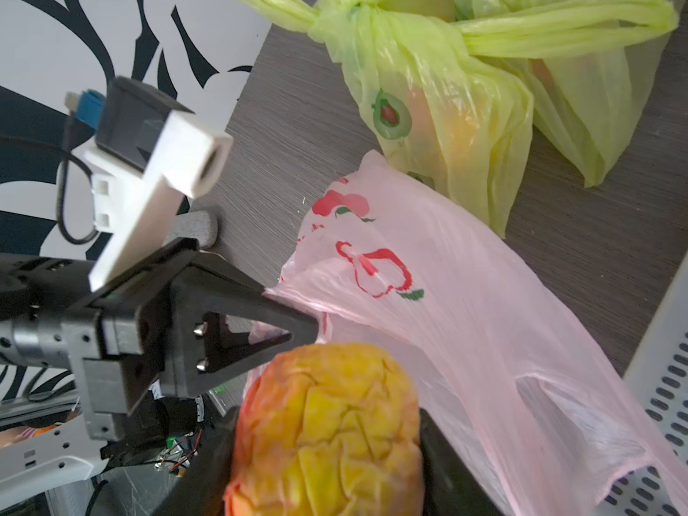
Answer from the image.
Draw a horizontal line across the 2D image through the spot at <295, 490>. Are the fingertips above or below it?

above

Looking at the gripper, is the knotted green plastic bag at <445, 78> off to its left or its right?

right

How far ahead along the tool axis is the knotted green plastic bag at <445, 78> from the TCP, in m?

0.175 m

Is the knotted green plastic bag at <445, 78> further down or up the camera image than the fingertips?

up

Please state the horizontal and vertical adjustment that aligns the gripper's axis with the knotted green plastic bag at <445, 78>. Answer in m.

right 0.074 m; up 0.098 m

